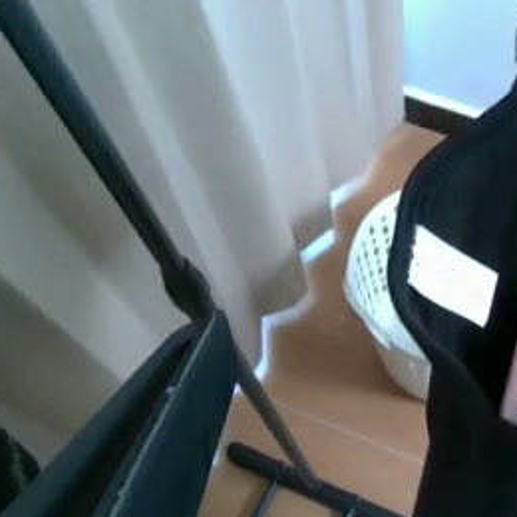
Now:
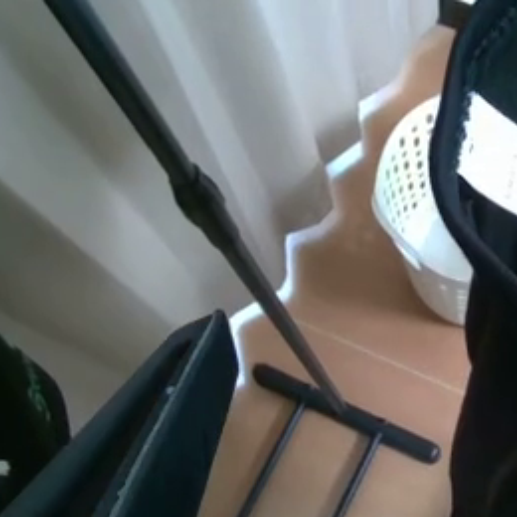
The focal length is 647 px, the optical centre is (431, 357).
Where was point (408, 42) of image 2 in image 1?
[376, 139]
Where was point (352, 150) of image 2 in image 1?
[325, 236]
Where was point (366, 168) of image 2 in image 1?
[338, 253]
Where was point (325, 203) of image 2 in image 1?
[299, 287]
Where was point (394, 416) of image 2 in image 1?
[366, 491]
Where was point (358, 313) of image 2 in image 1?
[331, 391]
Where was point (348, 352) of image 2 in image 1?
[322, 429]
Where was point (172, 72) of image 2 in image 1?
[159, 172]
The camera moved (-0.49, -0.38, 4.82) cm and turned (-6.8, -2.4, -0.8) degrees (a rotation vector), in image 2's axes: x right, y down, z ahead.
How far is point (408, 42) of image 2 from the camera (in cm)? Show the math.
Match in image 1: (376, 139)
Lens distortion: small
With the camera's turn undone = (376, 139) rotated by (6.8, 2.4, 0.8) degrees = (405, 50)
Parallax in y = 50 - 42 = 8 px, too small to triangulate
Estimated depth ~ 146.3 cm
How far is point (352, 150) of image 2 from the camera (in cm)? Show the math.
Match in image 1: (325, 236)
Lens distortion: small
With the camera's turn undone = (325, 236) rotated by (6.8, 2.4, 0.8) degrees = (352, 154)
Parallax in y = 154 - 150 = 4 px, too small to triangulate
Estimated depth ~ 144.7 cm
